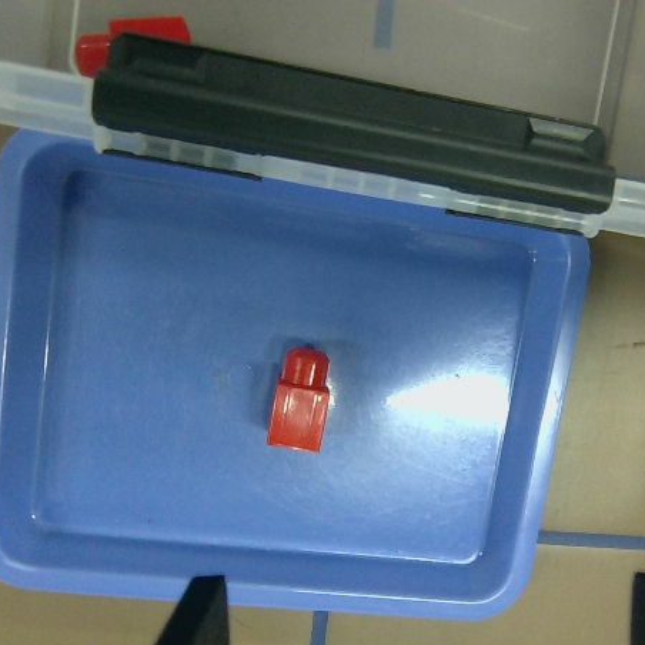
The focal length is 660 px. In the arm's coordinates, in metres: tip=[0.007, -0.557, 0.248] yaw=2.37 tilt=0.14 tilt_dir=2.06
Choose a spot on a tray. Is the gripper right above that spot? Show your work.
Tray: pixel (7, 358)
Where the gripper would land: (346, 378)
Error right in the image ≈ -0.186 m
Error up in the image ≈ 0.022 m
Image right, in the arm's axes = (cos(yaw), sin(yaw)) = (cos(2.37), sin(2.37)) = (-0.717, 0.697)
Image up, in the arm's axes = (-sin(yaw), cos(yaw)) = (-0.697, -0.717)
Move = error right × image right + error up × image up = -0.186 × (-0.717, 0.697) + 0.022 × (-0.697, -0.717) = (0.118, -0.145) m
Target = tip + move = (0.007, -0.557) + (0.118, -0.145) = (0.125, -0.702) m
Length of the move = √(0.118² + (-0.145)²) = 0.187 m
Lined up (within 0.02 m)? 0.187 ≥ 0.02, so no
